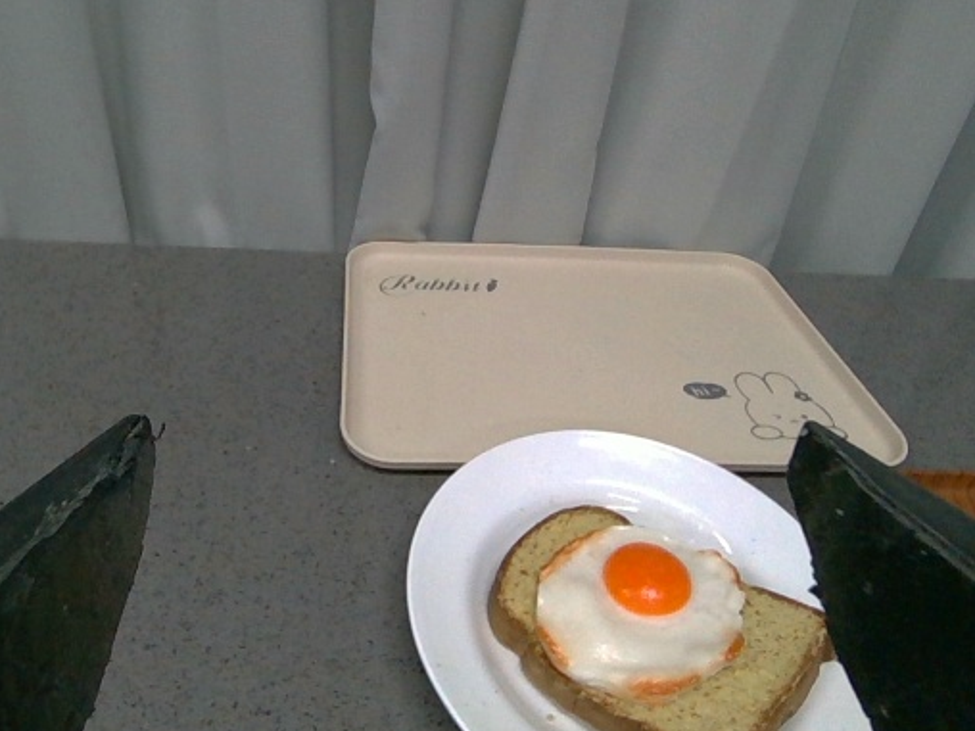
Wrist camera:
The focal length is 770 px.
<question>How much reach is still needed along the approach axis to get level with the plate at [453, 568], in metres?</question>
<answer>The plate at [453, 568]: 0.189m.</answer>
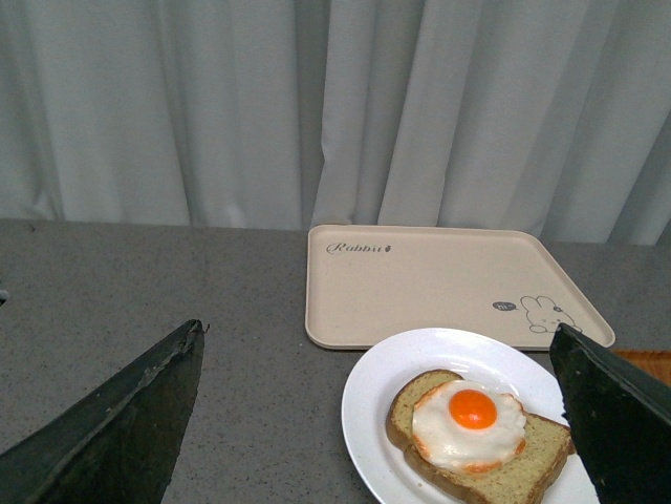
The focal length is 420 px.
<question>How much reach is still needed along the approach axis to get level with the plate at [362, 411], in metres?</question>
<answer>The plate at [362, 411]: 0.179m.</answer>
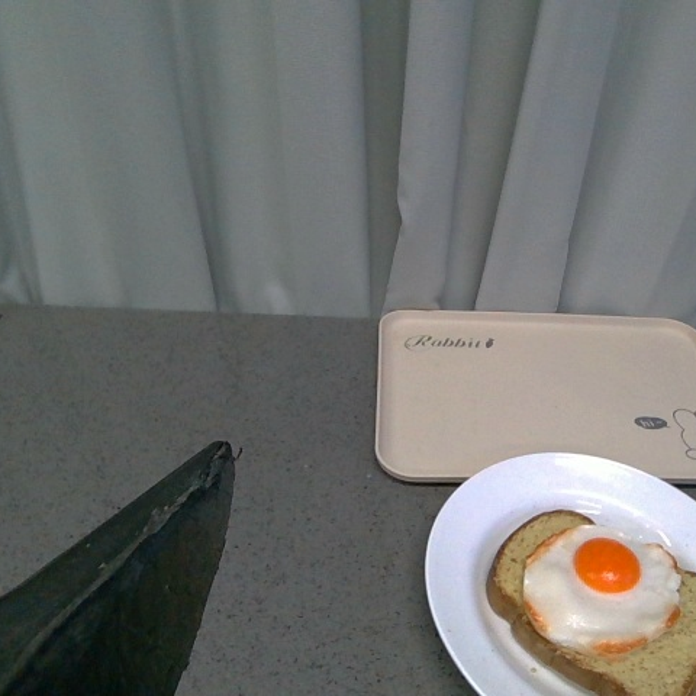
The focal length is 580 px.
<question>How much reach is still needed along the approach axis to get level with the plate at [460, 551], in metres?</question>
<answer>The plate at [460, 551]: 0.193m.</answer>
